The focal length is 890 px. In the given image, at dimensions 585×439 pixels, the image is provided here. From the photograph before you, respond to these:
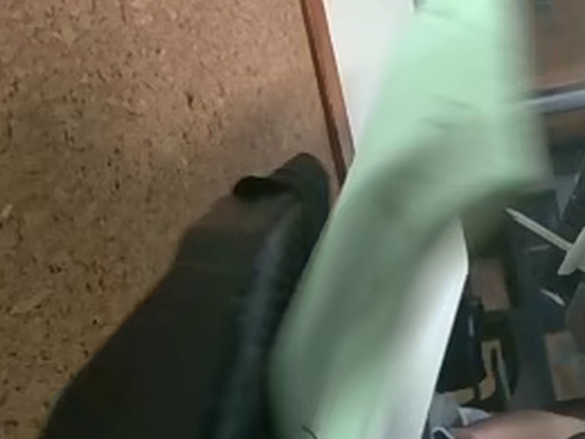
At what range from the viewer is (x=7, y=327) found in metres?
0.117

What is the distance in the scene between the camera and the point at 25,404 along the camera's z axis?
4.63 inches

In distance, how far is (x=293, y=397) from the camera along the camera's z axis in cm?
8.1

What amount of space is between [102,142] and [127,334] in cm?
6.6

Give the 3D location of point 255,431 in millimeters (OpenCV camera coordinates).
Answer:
(-3, 17, 75)

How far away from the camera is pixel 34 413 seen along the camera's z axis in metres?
0.119

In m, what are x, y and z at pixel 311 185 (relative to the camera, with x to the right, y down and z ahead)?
(0.003, -0.004, 0.111)

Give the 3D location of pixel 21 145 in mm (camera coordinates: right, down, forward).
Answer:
(-35, -10, 124)

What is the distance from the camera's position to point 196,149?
0.177 metres

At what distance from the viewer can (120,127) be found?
0.150 m

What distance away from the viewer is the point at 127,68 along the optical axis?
0.506 ft

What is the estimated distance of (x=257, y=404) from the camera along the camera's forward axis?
0.076 meters

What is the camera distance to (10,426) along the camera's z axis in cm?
11.5
